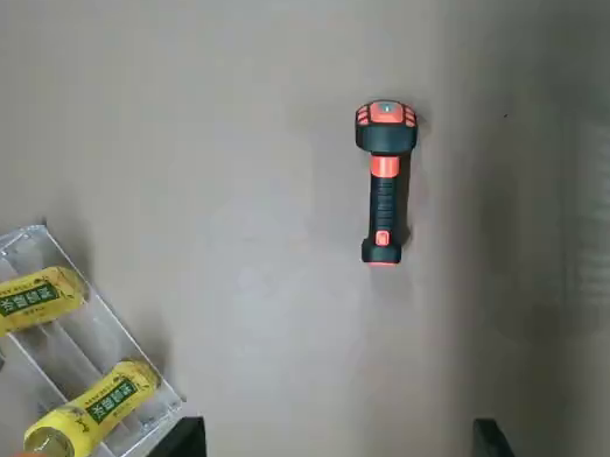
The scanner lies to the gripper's right.
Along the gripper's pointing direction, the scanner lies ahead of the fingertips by 37.5 cm.
